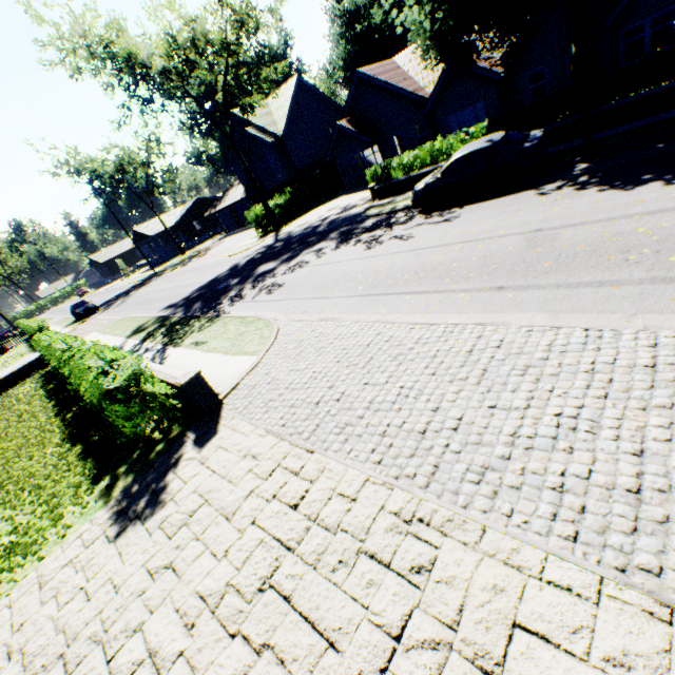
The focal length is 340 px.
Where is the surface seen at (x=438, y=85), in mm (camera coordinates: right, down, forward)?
(6598, -16478, 22109)

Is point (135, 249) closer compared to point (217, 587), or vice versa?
point (217, 587)

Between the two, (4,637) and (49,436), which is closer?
(4,637)

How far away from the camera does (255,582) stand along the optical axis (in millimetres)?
3758

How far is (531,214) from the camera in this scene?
9.06 m

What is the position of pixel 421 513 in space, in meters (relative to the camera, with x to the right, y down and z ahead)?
(0.90, 1.89, 3.63)

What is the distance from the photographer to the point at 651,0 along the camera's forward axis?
15.6 metres

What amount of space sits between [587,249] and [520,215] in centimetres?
328

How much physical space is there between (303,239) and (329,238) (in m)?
3.34

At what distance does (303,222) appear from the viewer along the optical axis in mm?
26812

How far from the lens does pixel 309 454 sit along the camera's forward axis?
16.6 feet

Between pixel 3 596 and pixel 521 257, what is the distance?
1106cm

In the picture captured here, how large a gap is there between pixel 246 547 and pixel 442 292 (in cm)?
598

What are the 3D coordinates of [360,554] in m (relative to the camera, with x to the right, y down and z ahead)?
(0.24, 2.27, 3.54)

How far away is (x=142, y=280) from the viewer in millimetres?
45281

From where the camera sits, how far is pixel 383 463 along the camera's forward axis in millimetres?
4359

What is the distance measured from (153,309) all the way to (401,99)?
23576 millimetres

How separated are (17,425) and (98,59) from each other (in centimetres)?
2116

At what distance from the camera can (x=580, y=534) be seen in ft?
9.50

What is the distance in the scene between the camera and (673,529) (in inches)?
105

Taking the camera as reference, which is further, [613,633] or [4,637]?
[4,637]

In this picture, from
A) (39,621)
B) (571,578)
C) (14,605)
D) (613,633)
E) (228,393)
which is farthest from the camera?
(228,393)

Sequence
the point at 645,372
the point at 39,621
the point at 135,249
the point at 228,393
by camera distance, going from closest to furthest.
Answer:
the point at 645,372, the point at 39,621, the point at 228,393, the point at 135,249
